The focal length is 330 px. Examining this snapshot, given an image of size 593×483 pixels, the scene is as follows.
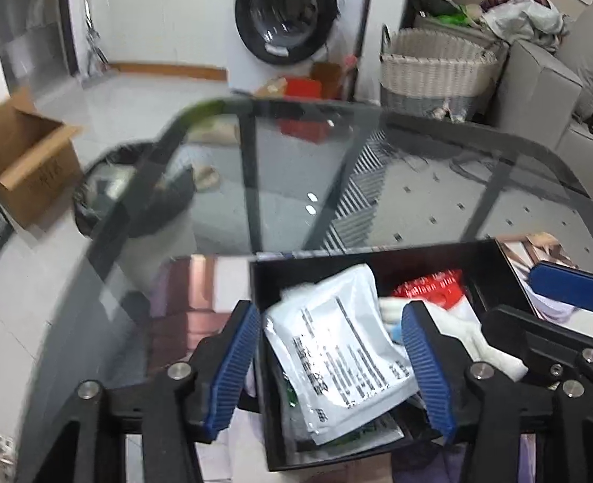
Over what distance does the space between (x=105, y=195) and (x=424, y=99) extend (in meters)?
0.960

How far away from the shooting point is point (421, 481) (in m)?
0.159

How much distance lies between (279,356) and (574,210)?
49.8 centimetres

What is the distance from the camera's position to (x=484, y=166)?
43.6 cm

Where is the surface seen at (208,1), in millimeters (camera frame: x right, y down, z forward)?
(-454, -1121, 1205)

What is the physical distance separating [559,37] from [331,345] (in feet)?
5.397

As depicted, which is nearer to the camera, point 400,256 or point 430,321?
point 430,321

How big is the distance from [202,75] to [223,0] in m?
0.452

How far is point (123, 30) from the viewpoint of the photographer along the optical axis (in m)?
1.450

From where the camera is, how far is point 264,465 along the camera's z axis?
0.170 m

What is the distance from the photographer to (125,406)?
0.068 metres

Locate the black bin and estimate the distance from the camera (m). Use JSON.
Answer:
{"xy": [438, 254], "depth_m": 0.205}

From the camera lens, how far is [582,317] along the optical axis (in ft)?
0.751

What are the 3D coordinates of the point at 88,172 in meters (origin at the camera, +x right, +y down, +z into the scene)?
(-0.427, -0.130, 0.557)

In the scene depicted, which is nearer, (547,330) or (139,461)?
(547,330)

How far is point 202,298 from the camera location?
24.8cm

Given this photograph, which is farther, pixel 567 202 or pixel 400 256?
pixel 567 202

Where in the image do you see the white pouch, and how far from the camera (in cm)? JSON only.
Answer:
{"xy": [343, 347], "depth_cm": 16.0}

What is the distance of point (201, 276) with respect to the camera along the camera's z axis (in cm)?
26.1
